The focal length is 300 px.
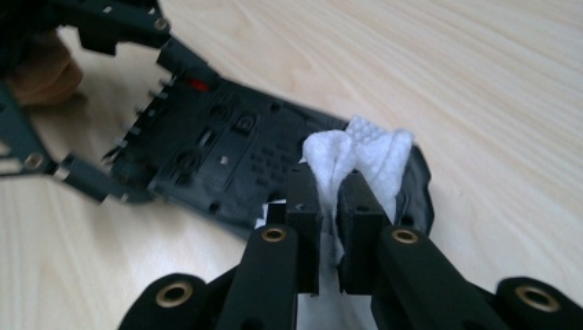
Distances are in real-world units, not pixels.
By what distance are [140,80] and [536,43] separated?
270 millimetres

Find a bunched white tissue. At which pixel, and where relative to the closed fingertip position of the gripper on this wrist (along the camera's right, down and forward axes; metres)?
(365, 156), offset (0.016, -0.010, -0.013)

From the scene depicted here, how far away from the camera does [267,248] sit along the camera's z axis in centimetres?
6.4

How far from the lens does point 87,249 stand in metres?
0.153

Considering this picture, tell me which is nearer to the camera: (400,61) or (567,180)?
(567,180)

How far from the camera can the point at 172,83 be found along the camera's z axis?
0.152m

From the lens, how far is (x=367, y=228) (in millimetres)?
72

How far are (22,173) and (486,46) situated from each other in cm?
26.0

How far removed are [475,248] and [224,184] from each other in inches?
4.28

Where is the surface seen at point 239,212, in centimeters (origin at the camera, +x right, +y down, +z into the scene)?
(-1.8, 1.7, 10.7)

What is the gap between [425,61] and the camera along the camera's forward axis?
19.2 centimetres

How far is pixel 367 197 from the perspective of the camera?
78 millimetres

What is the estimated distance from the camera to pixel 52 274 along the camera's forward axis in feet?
0.485

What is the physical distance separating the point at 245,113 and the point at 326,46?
0.344ft

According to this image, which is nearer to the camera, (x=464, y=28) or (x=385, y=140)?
(x=385, y=140)

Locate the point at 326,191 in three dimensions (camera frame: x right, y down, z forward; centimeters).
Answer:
(1.0, 0.8, 8.7)

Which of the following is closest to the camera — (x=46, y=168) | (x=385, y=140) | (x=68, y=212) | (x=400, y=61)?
(x=385, y=140)

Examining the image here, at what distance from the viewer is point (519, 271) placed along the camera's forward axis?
12.0 centimetres
